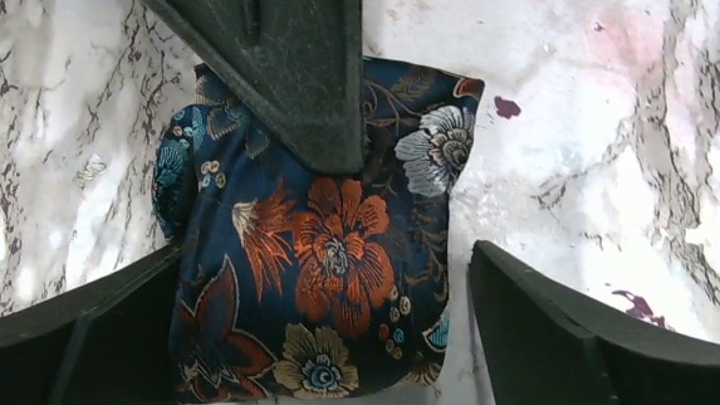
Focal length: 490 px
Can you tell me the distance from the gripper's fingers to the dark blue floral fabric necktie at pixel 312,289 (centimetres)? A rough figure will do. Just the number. 5
